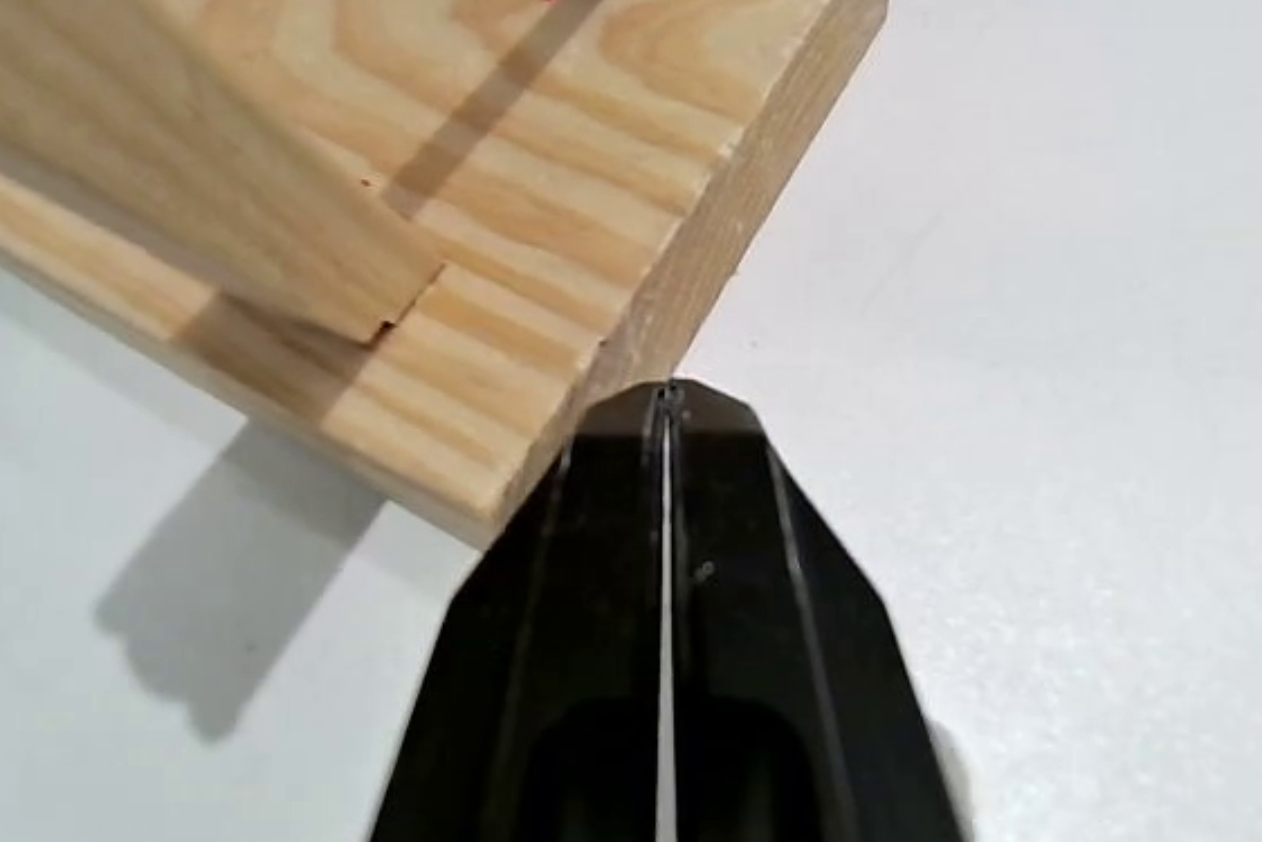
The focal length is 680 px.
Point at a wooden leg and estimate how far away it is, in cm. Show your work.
Pixel: (86, 93)
Endpoints: (50, 197), (192, 41)
Span in pixels = √((192 - 50)² + (197 - 41)²) = 211 px
Real span ≈ 2.1 cm
Distance from the camera = focal length × real span / span in pixels = 680 × 2.1 / 211 = 6.8 cm
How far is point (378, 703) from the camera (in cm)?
10.0
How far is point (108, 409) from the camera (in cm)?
14.6
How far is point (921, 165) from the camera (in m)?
0.137
